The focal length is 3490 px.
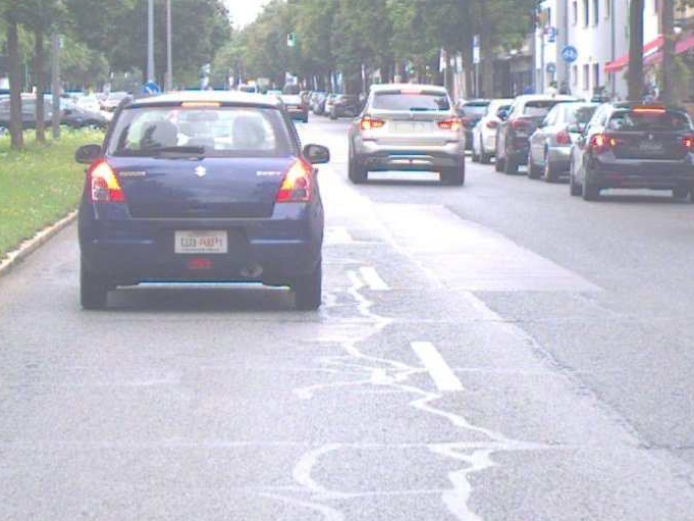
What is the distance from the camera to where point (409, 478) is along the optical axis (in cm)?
1376

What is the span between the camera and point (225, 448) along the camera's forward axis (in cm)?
1471

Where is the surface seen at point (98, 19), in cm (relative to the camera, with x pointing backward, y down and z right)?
(-6881, -471, -490)

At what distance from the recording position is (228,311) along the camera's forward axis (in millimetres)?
23524

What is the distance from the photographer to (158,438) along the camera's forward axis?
14932mm

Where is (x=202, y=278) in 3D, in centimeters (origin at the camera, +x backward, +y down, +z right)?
(-2353, 13, -98)

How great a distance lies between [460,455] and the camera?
573 inches

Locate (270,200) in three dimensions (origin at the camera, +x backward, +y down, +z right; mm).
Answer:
(-22943, -392, -504)

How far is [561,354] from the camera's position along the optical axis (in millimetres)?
19859

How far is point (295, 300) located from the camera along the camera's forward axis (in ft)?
82.0

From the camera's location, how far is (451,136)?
5667 cm

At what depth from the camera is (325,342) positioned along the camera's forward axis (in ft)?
67.7
